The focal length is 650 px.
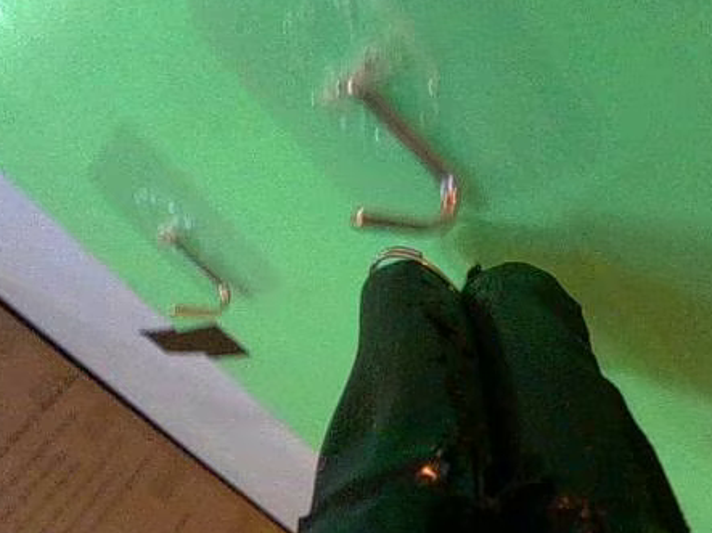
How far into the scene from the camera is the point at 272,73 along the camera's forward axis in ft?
0.384

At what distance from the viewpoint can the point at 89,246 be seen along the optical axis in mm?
272

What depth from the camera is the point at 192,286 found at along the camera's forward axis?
233 mm

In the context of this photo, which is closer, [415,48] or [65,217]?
[415,48]

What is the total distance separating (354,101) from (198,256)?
11.2cm

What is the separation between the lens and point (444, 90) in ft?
0.315

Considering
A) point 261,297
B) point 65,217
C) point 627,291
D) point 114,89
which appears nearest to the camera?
point 627,291

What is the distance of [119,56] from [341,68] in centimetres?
6.8

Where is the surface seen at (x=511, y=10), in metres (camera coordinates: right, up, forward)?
(0.020, 0.034, 0.081)

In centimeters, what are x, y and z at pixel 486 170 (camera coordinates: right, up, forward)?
(2.1, 1.5, 10.2)

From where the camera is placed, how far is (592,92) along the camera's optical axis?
0.082 metres

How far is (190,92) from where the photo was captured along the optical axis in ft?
0.458

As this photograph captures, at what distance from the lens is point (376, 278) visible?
100 mm

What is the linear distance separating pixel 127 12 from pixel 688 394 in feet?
0.444

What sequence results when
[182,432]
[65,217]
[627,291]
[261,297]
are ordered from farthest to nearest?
[182,432], [65,217], [261,297], [627,291]

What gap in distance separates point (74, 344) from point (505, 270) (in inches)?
19.56

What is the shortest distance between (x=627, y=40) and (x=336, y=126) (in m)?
0.055

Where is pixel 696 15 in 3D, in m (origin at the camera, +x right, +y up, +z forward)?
(0.039, 0.029, 0.068)

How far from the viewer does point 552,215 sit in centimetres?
10.1

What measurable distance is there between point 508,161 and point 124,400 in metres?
0.558

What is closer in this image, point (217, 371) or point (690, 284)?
point (690, 284)

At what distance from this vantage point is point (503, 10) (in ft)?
0.267
